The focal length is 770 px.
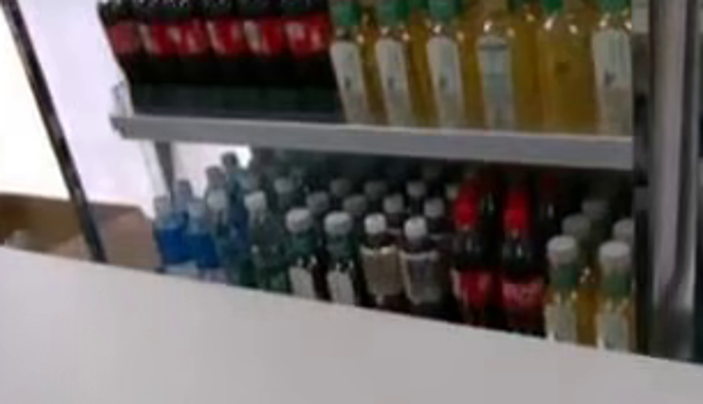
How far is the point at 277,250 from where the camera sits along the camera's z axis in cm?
125.8

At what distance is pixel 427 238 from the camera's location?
3.465 feet

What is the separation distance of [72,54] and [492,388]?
225.8 cm

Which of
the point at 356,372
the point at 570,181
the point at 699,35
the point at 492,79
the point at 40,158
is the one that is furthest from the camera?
the point at 40,158

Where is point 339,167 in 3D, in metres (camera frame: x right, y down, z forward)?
(-0.014, -0.057, 1.334)

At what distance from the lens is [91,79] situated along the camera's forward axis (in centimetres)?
238.5

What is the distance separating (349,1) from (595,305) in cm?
50.1

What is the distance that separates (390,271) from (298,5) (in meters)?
0.376

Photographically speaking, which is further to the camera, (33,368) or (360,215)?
(360,215)

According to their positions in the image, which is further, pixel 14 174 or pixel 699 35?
pixel 14 174

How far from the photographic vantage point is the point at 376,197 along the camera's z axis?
122.5 cm

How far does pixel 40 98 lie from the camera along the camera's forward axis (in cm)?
127.9

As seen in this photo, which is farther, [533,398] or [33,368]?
[33,368]

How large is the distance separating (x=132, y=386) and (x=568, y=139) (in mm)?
596

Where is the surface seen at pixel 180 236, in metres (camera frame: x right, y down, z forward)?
(-0.278, 0.061, 1.352)

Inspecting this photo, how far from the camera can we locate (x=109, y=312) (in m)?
0.512

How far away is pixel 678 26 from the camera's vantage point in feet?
2.229

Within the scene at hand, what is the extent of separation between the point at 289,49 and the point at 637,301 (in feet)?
1.892

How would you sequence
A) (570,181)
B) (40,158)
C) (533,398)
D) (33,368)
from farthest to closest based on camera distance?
1. (40,158)
2. (570,181)
3. (33,368)
4. (533,398)

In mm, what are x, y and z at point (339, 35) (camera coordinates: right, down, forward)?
(-10, -214, 1039)

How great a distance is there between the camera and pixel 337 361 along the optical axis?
40.5 centimetres

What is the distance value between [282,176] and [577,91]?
23.64 inches

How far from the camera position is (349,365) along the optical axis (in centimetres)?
40.1
